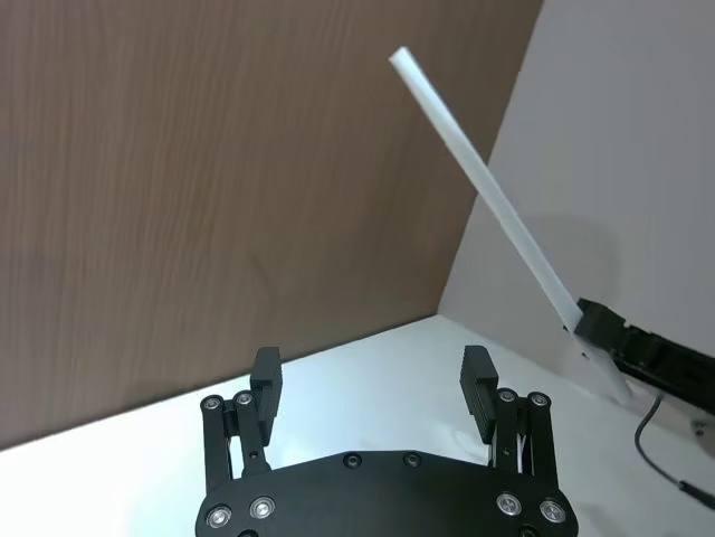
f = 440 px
the spot at pixel x=694, y=37 camera depth (mm): 577
depth at the spot at pixel x=275, y=184 (mm): 429
far object the spot at pixel x=76, y=292 vs the spot at pixel x=247, y=479: spot at pixel x=76, y=292
camera depth of the spot at pixel x=122, y=96 (mm): 293
